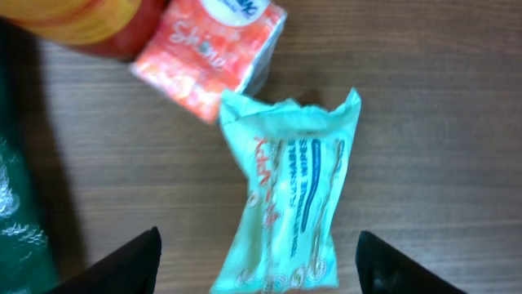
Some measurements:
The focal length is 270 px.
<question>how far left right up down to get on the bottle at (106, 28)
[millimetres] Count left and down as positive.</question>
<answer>[+64, -70]</answer>
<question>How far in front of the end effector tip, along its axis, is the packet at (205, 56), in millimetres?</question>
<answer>74</answer>
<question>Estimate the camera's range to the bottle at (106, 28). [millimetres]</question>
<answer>110</answer>
